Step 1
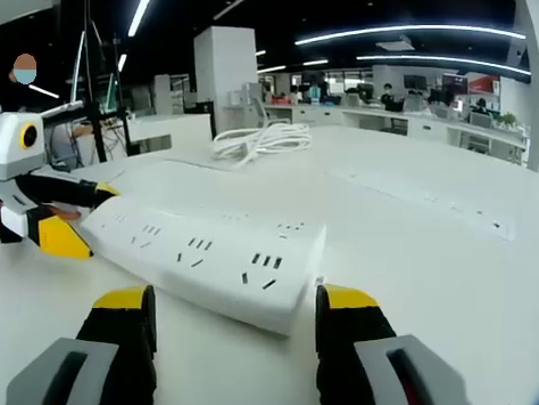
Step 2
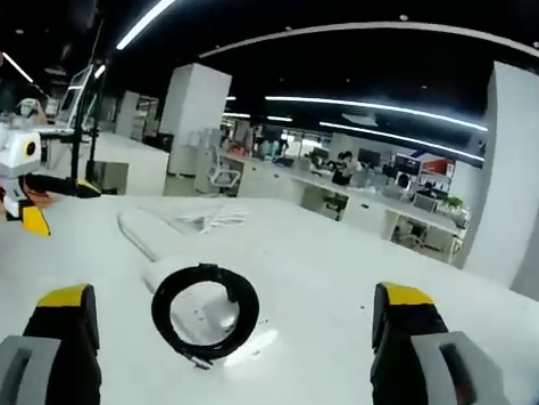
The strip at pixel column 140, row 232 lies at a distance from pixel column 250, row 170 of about 111 inches.
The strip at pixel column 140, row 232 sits 19 inches from the camera.
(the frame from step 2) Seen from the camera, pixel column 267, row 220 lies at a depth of 32 inches.
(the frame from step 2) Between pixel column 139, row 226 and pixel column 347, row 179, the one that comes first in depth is pixel column 139, row 226.
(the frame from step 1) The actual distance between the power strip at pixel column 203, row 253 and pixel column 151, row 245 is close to 2 inches.
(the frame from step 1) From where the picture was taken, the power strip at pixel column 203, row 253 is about 6 inches away.
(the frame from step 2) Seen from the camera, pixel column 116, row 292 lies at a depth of 11 inches.
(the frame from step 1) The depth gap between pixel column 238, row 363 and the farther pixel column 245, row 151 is 13 inches.
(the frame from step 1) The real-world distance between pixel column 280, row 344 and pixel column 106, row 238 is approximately 6 inches.
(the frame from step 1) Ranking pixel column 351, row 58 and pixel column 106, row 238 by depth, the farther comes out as pixel column 351, row 58.
